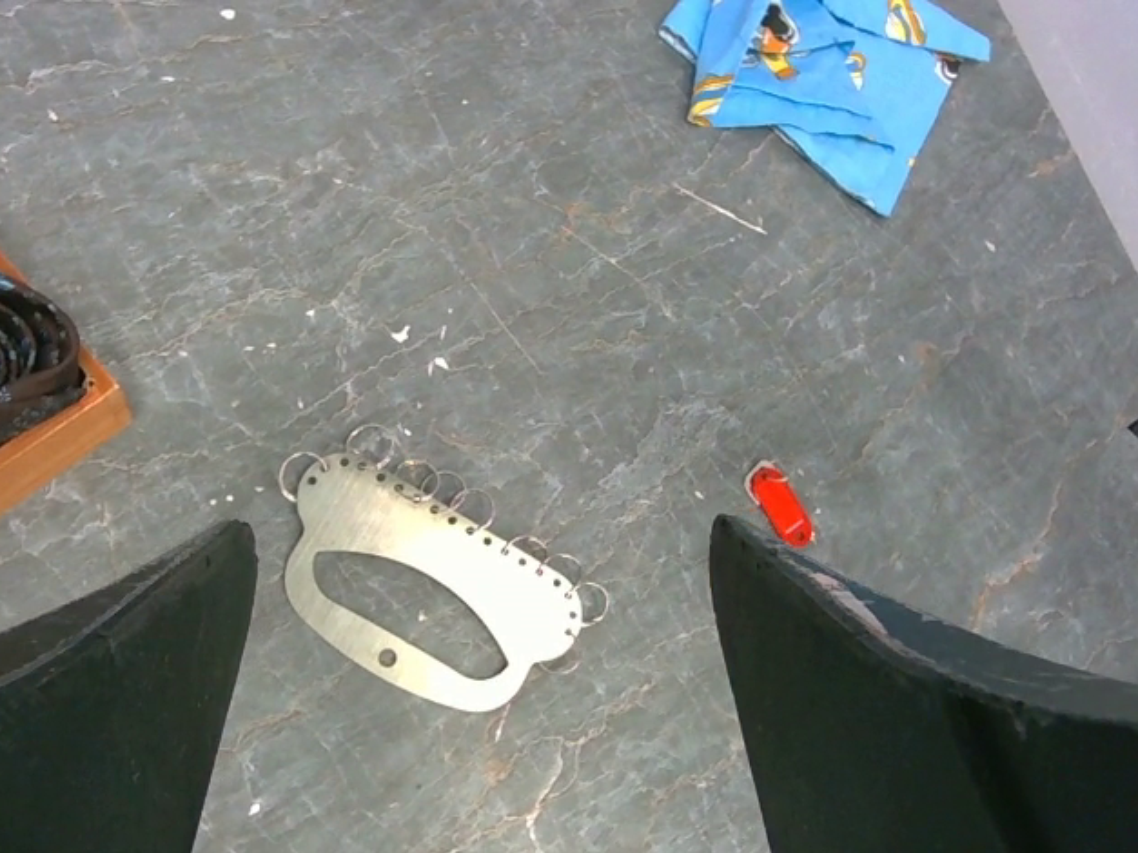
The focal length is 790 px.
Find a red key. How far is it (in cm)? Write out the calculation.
Location: (768, 489)
Edge pixels: (755, 469), (808, 543)
Size in the image = √((808 − 755)² + (543 − 469)²) = 91 px
Real size ≈ 5.2 cm
Depth = focal length × real size / size in the image = 790 × 5.2 / 91 = 45.1 cm
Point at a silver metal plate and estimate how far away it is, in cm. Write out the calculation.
Location: (367, 516)
Edge pixels: (303, 527), (537, 663)
Size in the image = √((537 − 303)² + (663 − 527)²) = 271 px
Real size ≈ 12.8 cm
Depth = focal length × real size / size in the image = 790 × 12.8 / 271 = 37.3 cm
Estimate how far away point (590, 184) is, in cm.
46.7
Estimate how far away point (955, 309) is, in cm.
53.7
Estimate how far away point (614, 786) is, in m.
0.374
